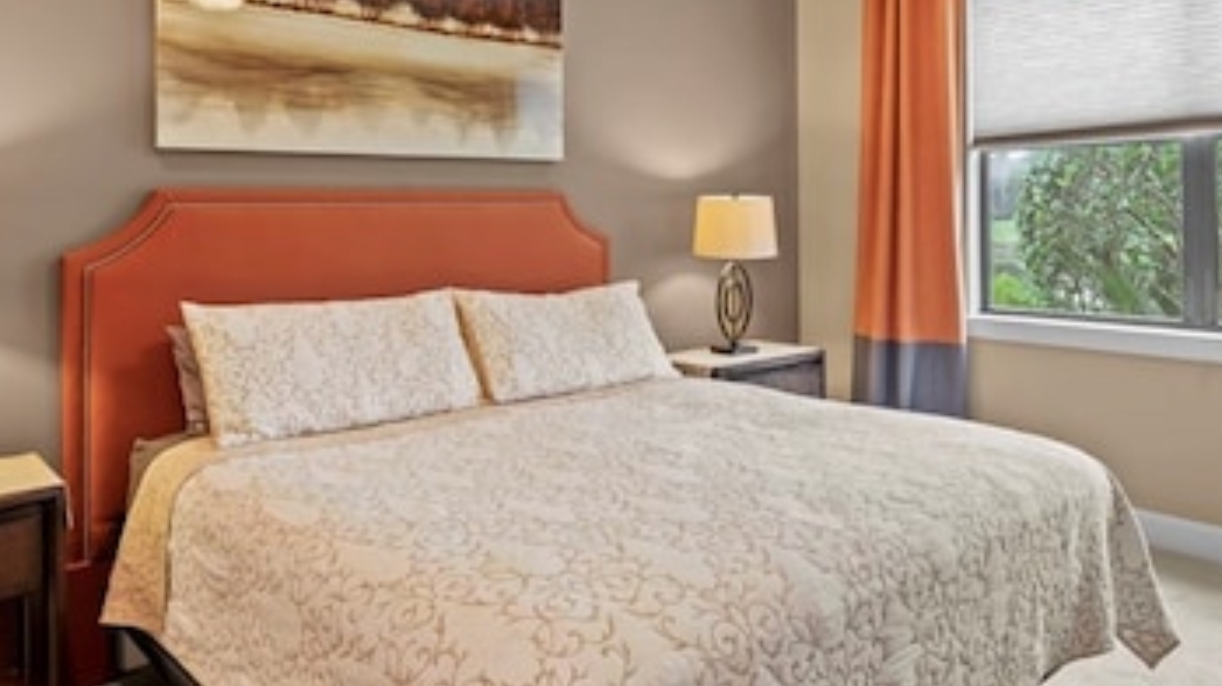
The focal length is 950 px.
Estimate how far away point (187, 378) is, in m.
2.717
